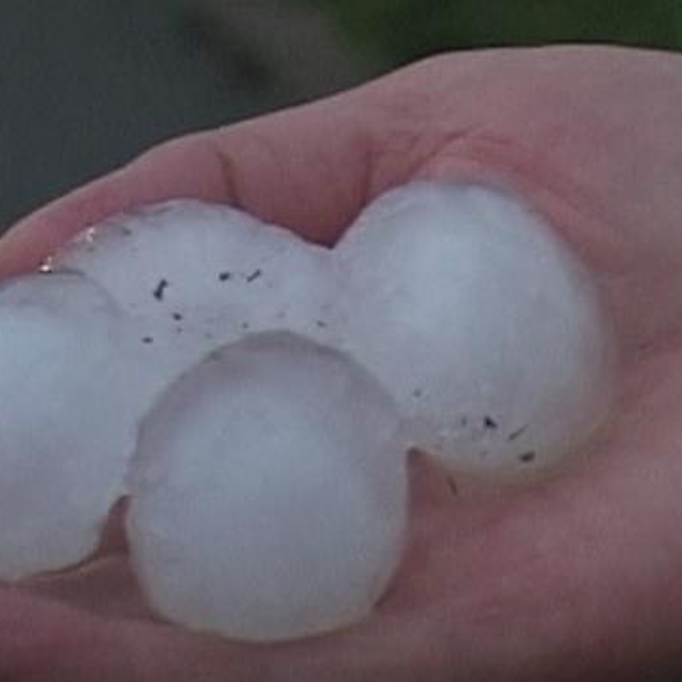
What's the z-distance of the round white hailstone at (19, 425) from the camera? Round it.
23 inches.
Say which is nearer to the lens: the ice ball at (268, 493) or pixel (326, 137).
The ice ball at (268, 493).
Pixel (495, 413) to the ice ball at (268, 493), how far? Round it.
2 inches.
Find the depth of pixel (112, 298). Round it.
24 inches.
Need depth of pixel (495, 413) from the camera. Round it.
24 inches.
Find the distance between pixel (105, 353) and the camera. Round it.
23 inches.
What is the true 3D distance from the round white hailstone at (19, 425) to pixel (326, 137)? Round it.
4 inches.
